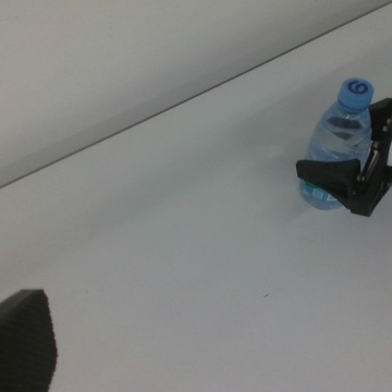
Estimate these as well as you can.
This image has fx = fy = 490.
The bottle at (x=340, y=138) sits 404mm from the gripper's fingertips.
